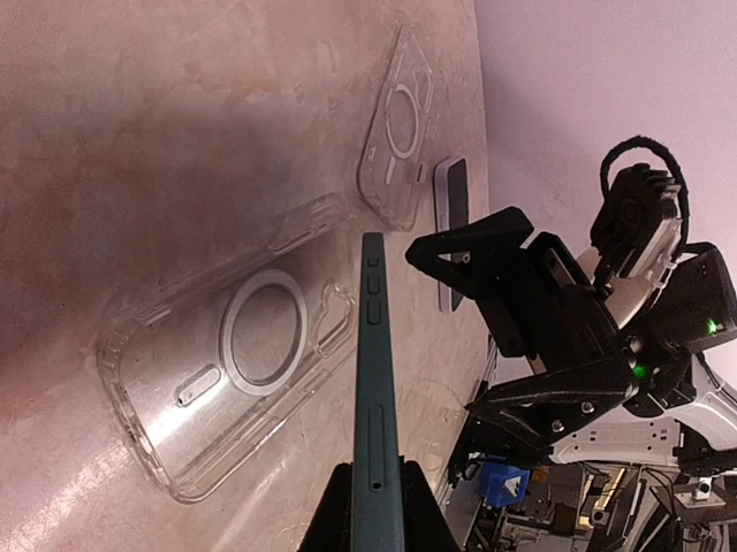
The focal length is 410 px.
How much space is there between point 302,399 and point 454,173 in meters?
0.25

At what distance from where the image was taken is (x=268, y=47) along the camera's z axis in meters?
0.15

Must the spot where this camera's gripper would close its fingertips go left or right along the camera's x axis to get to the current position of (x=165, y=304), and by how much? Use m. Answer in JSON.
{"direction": "left", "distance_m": 0.070}

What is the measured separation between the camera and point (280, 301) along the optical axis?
180 millimetres

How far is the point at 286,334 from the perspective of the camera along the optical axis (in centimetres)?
18.6

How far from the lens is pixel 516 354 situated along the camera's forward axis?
0.769ft

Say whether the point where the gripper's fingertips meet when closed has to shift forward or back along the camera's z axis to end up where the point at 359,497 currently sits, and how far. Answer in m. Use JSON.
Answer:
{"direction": "back", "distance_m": 0.029}

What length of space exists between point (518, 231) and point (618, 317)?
0.08 metres

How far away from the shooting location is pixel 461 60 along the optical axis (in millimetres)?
407

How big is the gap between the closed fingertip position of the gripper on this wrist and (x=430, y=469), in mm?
409

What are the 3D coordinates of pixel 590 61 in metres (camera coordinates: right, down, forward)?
(0.327, -0.320, 0.484)

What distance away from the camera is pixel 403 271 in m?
0.31

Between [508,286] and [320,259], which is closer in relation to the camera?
[320,259]

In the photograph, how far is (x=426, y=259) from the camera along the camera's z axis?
23.2 cm

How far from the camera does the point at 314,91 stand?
0.605ft

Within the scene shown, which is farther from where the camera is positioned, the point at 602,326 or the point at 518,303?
the point at 518,303

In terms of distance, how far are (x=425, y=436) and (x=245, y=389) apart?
0.30 metres

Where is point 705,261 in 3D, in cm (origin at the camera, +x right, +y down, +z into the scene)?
(21.7, -1.0, 20.1)

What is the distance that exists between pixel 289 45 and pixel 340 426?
214 millimetres

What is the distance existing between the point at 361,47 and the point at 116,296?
0.637 feet

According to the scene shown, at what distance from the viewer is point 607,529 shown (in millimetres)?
752

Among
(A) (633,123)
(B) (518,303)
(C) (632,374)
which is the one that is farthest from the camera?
(A) (633,123)

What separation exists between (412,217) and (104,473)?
265 mm

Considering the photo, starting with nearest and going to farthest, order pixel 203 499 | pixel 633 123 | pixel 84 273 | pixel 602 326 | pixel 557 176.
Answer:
pixel 84 273 → pixel 203 499 → pixel 602 326 → pixel 633 123 → pixel 557 176

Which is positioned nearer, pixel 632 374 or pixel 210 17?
pixel 210 17

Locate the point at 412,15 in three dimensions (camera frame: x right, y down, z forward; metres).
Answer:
(0.035, -0.210, 0.280)

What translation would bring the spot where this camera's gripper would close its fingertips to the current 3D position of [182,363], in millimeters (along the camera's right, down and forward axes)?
(-68, -20, 38)
